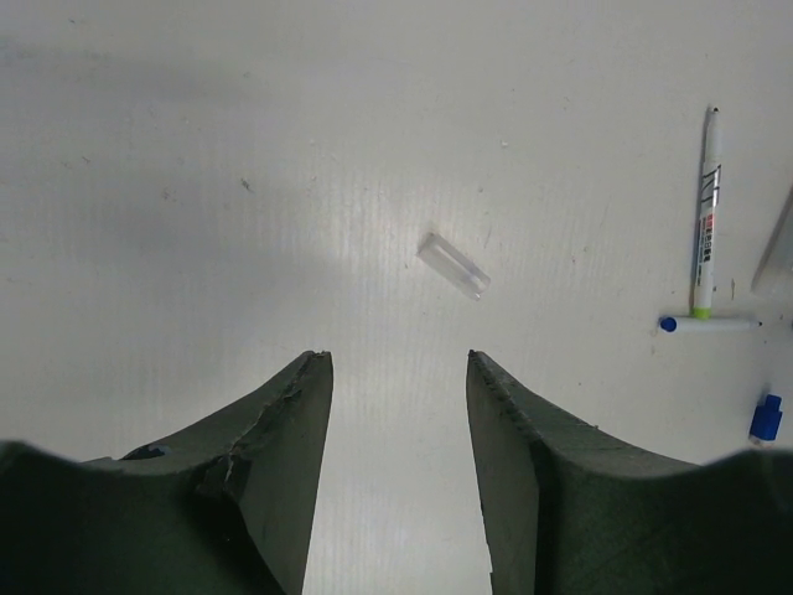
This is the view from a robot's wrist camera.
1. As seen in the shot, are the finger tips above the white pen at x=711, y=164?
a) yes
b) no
b) no
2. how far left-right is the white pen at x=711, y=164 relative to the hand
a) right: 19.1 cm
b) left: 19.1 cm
a) right: 19.1 cm
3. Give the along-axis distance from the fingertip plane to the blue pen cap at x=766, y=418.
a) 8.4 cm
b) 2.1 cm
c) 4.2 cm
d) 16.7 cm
a) 8.4 cm
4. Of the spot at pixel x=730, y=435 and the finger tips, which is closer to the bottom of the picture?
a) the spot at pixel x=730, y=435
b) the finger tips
a) the spot at pixel x=730, y=435
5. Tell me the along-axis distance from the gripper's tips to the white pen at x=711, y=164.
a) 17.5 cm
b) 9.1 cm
a) 17.5 cm
